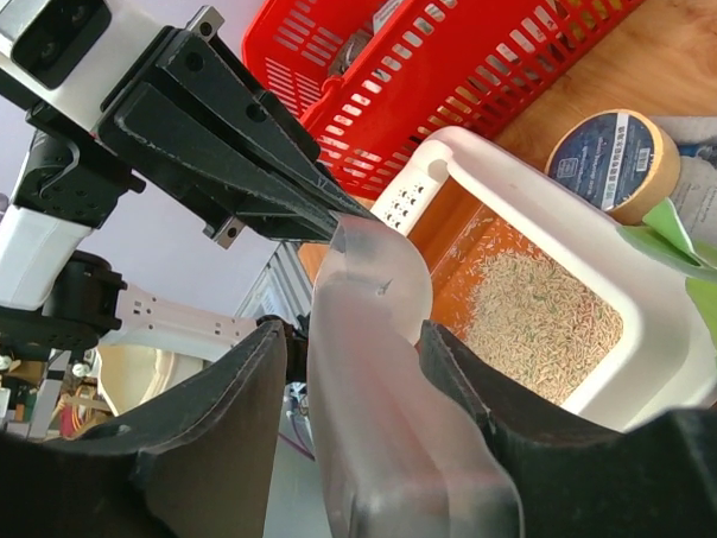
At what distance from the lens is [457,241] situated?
64.4 cm

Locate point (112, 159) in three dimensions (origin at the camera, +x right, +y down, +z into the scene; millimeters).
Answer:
(-160, -71, 327)

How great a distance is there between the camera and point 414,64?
524mm

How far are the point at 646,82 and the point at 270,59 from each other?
514 mm

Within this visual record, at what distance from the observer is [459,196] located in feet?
2.032

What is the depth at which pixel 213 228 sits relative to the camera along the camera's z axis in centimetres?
27.6

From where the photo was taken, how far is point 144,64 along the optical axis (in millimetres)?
218

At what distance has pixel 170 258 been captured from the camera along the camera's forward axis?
0.941m

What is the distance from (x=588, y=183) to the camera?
17.81 inches

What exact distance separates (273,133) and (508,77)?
0.433 metres

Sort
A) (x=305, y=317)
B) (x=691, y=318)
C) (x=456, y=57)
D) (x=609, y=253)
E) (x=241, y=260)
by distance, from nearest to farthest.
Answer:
1. (x=691, y=318)
2. (x=609, y=253)
3. (x=456, y=57)
4. (x=305, y=317)
5. (x=241, y=260)

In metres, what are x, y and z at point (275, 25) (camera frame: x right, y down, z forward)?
(-0.121, -0.358, 0.744)

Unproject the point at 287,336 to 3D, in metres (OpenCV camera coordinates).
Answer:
(-0.103, 0.098, 0.741)

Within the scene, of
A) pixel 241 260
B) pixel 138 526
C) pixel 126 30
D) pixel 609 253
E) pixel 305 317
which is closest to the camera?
pixel 138 526

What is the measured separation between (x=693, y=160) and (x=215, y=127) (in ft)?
1.313

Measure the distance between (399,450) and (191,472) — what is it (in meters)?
0.032

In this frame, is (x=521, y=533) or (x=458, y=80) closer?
(x=521, y=533)

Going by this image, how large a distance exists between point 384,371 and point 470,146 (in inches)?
17.43

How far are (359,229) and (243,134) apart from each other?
0.074 m

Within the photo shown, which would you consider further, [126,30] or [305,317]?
[305,317]

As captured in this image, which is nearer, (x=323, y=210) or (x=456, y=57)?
(x=323, y=210)

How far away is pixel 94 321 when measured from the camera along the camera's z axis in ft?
1.720

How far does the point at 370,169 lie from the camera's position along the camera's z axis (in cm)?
64.1
